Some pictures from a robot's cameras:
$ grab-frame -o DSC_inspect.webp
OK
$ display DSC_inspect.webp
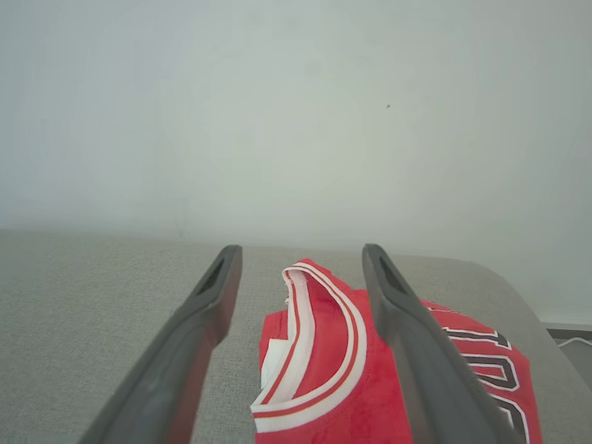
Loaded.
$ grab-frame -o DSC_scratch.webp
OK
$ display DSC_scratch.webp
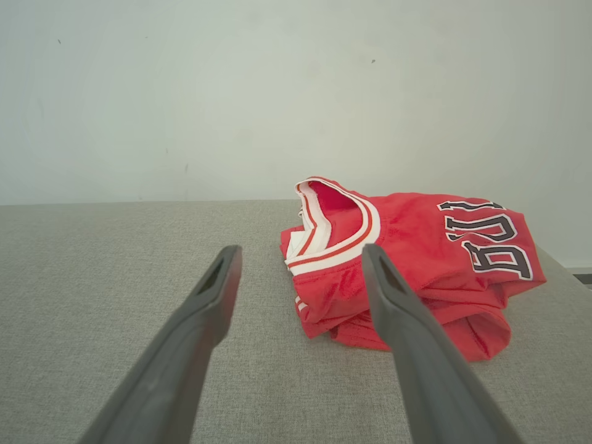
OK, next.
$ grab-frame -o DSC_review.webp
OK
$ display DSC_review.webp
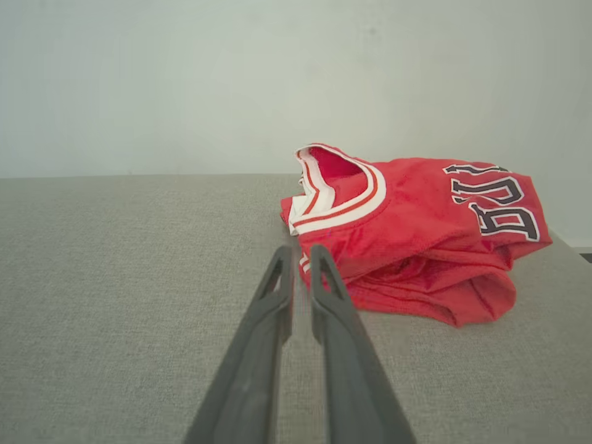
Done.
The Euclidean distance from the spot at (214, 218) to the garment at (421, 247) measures 221 millimeters.
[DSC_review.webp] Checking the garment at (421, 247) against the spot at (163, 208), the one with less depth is the garment at (421, 247).
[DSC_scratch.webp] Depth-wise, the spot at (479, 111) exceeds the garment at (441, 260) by 337 millimeters.
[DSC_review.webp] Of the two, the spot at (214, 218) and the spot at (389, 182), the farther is the spot at (214, 218).
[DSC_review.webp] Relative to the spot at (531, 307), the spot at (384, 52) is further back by 288 millimeters.
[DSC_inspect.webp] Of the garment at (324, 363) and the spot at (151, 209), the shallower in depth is the garment at (324, 363).
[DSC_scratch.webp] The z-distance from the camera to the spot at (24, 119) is 594 millimeters.
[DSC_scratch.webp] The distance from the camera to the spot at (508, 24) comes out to 501 millimeters.
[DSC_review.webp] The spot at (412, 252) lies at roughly 206 millimeters from the camera.
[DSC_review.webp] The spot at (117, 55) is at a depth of 535 millimeters.
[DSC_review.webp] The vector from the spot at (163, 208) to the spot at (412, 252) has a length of 281 millimeters.
